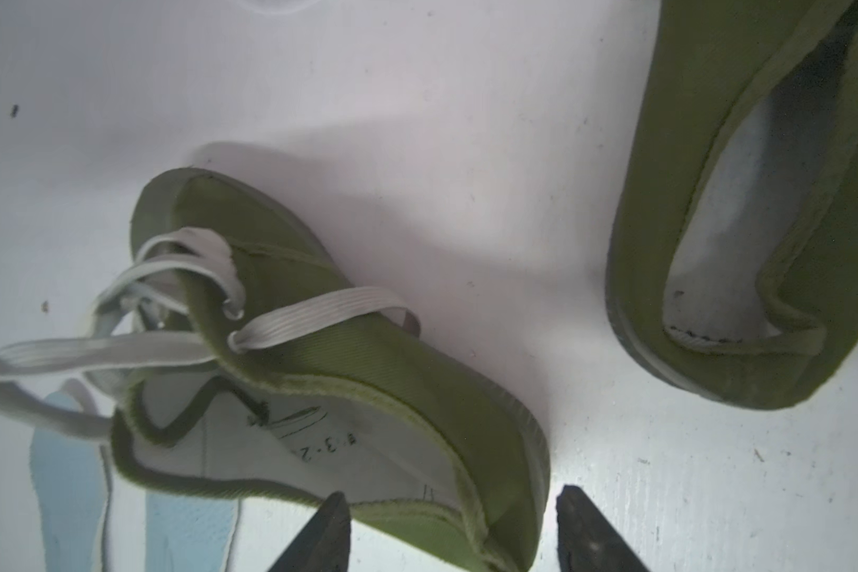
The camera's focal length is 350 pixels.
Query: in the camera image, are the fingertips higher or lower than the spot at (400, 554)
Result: The fingertips are higher in the camera image.
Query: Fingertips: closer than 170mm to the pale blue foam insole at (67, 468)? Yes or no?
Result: No
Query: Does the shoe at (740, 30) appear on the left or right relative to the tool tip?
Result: Right, that's it.
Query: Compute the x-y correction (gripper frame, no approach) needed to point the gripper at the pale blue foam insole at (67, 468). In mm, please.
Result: It's 297mm to the left and 156mm down in the gripper's frame.
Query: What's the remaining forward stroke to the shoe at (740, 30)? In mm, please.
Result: 59mm.
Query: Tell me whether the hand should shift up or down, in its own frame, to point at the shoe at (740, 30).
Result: To aim directly at the shoe at (740, 30), the end effector must shift, in its own frame, up.
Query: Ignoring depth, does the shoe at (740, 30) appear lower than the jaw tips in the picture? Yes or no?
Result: No.
